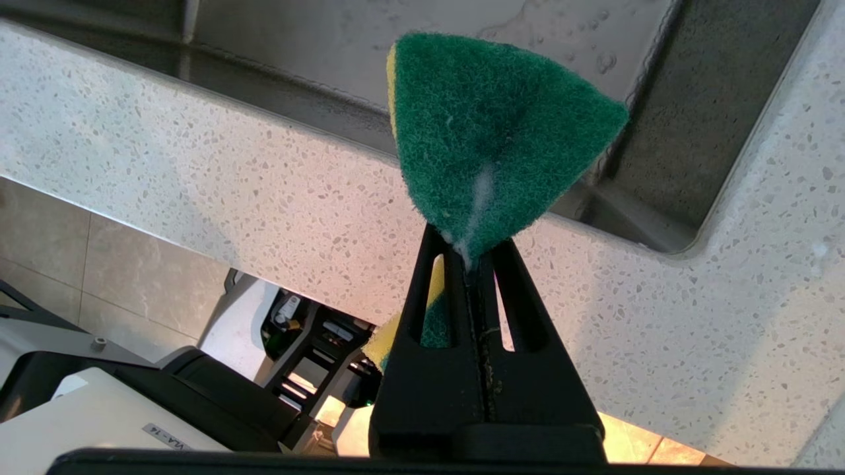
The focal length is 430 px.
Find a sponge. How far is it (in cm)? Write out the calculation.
Location: (492, 142)
Endpoints: (416, 32), (556, 200)
Span in pixels = sqrt((556 - 416)**2 + (200 - 32)**2) = 219 px
Actual span ~ 5.0 cm
Depth = focal length * actual span / span in pixels = 430 * 5.0 / 219 = 9.8 cm
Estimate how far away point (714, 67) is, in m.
0.281
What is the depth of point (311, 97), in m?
0.422
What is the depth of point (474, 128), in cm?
9.9
